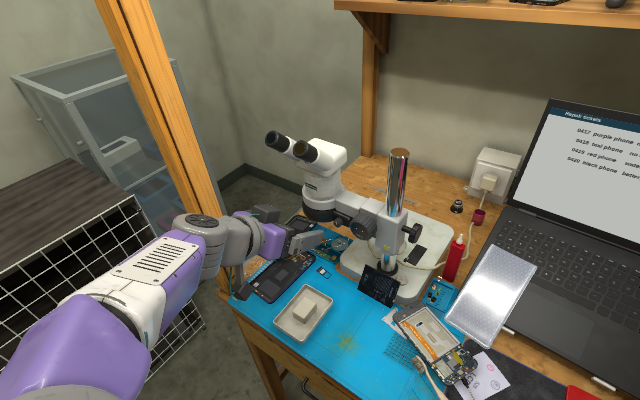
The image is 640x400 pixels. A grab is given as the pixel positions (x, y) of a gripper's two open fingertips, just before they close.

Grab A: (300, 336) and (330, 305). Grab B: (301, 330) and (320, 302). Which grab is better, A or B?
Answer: B

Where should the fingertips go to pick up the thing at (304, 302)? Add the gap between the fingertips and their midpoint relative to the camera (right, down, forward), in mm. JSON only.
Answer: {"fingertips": [[291, 325], [317, 299]], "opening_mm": 76, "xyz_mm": [-31, 232, 675]}

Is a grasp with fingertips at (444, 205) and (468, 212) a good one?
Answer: Yes

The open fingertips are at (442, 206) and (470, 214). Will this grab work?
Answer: Yes

